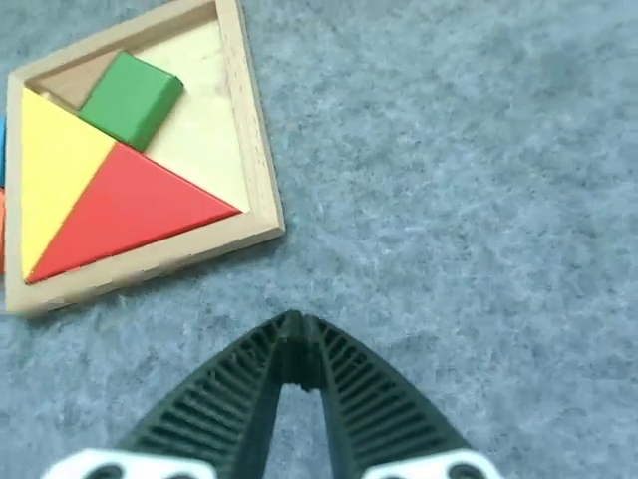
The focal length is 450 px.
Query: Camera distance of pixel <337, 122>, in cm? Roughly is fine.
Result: 17cm
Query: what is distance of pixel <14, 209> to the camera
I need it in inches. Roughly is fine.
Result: 8in
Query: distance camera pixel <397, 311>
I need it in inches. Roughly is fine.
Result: 6in
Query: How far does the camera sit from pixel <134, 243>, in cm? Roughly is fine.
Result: 17cm
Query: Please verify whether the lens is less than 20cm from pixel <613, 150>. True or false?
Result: true
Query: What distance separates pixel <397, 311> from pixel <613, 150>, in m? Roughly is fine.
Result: 0.09m
